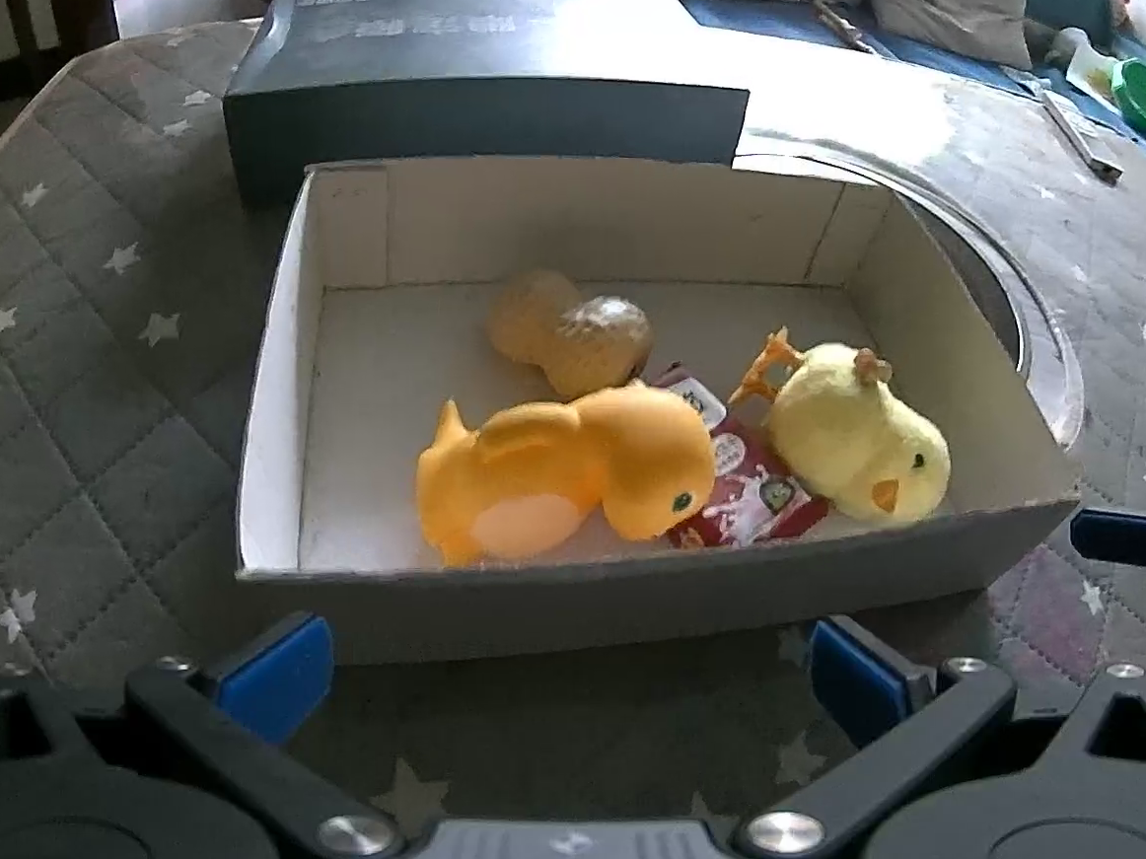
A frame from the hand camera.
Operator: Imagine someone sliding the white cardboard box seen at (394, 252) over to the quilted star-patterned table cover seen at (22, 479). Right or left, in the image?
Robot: Left.
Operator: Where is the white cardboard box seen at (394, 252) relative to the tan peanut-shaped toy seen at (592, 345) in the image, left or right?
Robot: Left.
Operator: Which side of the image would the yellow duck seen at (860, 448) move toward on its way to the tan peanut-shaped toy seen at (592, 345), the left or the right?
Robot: Left.
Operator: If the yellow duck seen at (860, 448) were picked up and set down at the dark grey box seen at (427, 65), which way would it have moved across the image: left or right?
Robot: Left.
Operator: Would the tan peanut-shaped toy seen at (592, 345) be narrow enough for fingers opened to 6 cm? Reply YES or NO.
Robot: YES.
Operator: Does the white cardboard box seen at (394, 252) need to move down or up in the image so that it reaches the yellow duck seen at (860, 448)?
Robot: Down.
